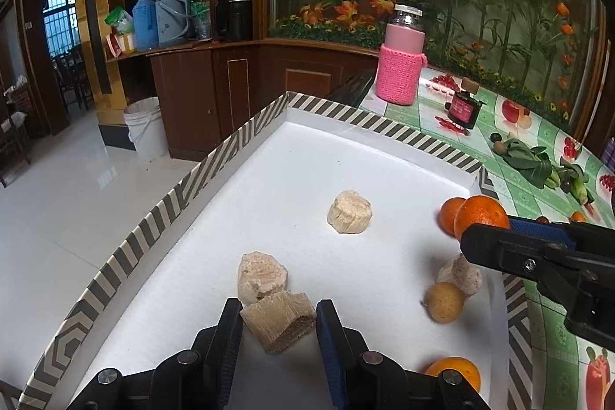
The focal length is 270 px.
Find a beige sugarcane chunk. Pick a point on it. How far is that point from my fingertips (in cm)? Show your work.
Where the fingertips would meet: at (277, 314), depth: about 13.1 cm
Beige sugarcane chunk: at (285, 316), depth: about 10.2 cm
Ahead = object depth - fingertip depth = 10.2 - 13.1 = -2.9 cm
Right of the fingertips: about 0.3 cm
Down from the fingertips: about -0.7 cm
Distance = sqrt(ahead^2 + right^2 + down^2) = sqrt((-2.9)^2 + 0.3^2 + (-0.7)^2) = 3.0 cm
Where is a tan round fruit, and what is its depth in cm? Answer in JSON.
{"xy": [443, 302], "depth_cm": 12.8}
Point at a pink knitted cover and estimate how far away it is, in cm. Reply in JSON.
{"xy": [399, 69], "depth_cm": 34.4}
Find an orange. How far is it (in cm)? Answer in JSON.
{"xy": [482, 209], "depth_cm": 10.2}
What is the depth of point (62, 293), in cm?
94.7
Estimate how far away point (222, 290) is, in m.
0.14
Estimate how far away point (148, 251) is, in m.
0.13
